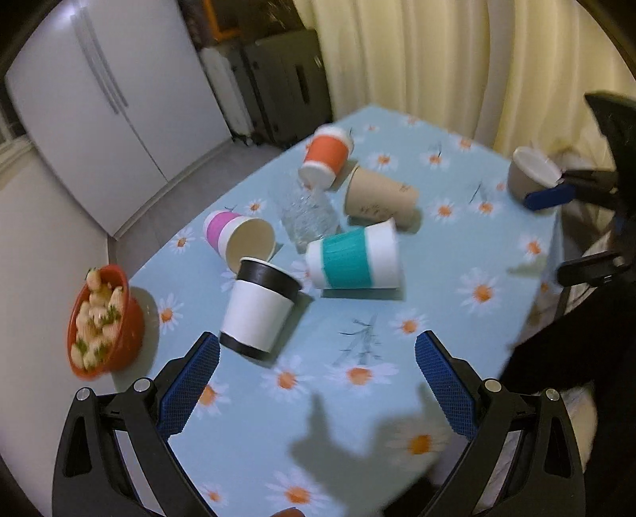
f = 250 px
> Tell me the distance from the viewpoint to the point at (x=449, y=104). Round it. Answer in a sentence.
It's about 73 centimeters away.
> Which is further off, the point at (x=340, y=302) or the point at (x=406, y=403)? Answer in a sentence.
The more distant is the point at (x=340, y=302).
> Report the depth value at the point at (x=383, y=111). Round it. Answer in a sentence.
The camera is 50 centimeters from the point at (x=383, y=111).
> Can you tell how far the point at (x=520, y=248) is from the camera? Round it. Tell me briefly.
Roughly 26 centimeters from the viewpoint.
